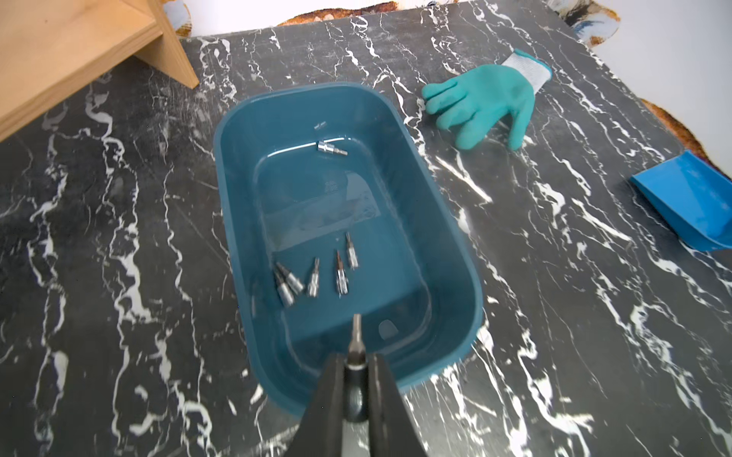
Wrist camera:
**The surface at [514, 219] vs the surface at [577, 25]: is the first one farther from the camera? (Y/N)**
N.

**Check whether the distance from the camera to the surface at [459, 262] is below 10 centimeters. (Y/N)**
N.

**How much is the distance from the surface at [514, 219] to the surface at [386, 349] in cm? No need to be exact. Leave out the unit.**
20

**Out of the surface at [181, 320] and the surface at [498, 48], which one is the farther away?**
surface at [498, 48]

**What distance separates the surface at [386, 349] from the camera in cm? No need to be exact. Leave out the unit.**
22

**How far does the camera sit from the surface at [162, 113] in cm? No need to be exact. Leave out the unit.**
29

